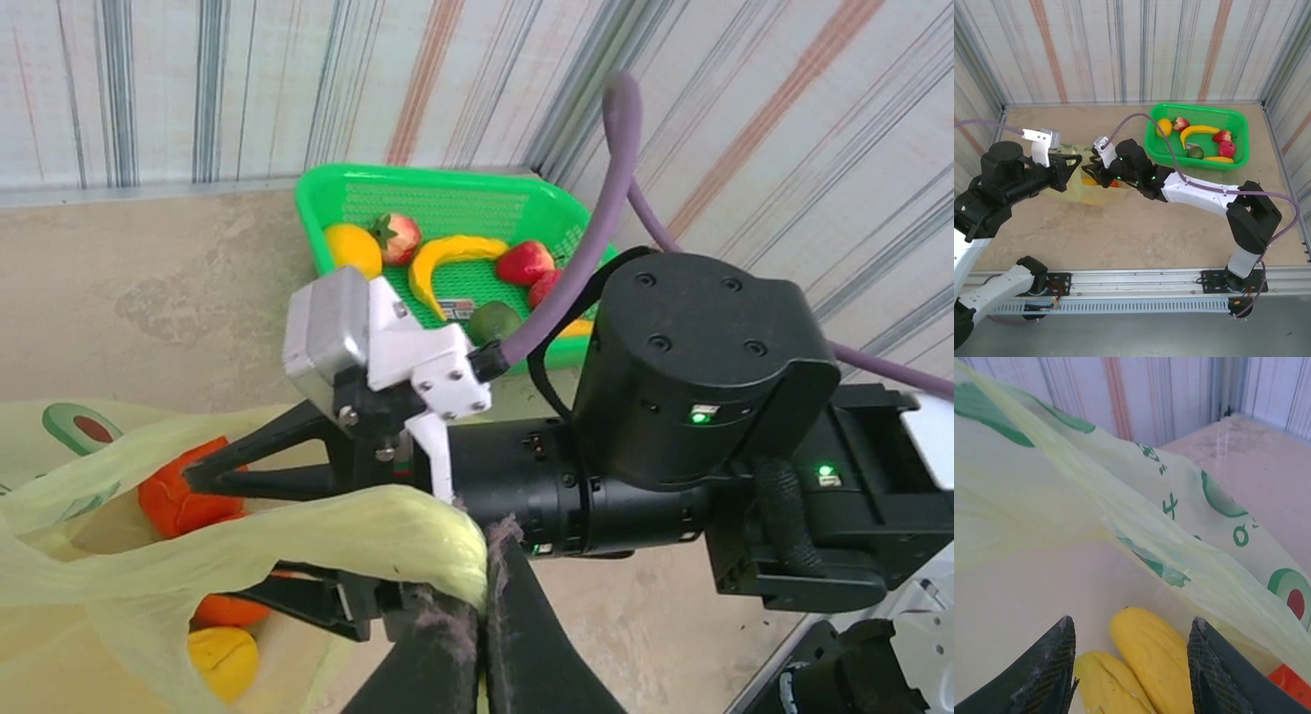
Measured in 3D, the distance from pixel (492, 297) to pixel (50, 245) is 45 cm.
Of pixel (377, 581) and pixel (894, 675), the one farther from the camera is pixel (894, 675).
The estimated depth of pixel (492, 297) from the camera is 71 cm.
